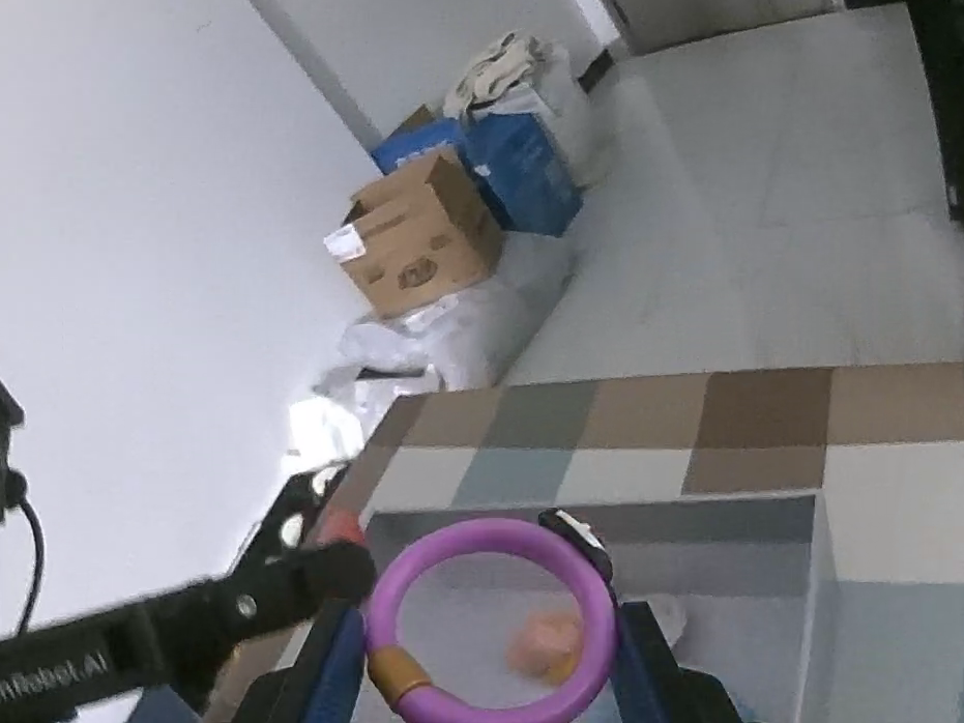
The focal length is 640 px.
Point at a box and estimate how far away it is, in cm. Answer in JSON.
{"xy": [417, 237], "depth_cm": 110.7}
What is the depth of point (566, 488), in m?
0.307
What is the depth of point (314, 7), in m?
1.160
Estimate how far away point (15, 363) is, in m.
0.798
